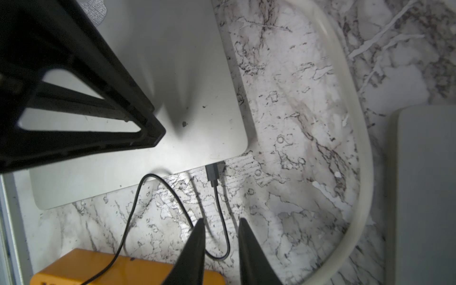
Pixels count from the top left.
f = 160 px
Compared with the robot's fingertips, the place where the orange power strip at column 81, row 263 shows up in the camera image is lower.
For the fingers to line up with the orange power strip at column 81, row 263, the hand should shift 12.4 cm to the left.
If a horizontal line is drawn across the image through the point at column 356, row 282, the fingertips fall above it.
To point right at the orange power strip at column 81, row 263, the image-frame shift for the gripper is down.
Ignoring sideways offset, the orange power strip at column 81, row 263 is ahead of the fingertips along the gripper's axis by 1.5 cm.
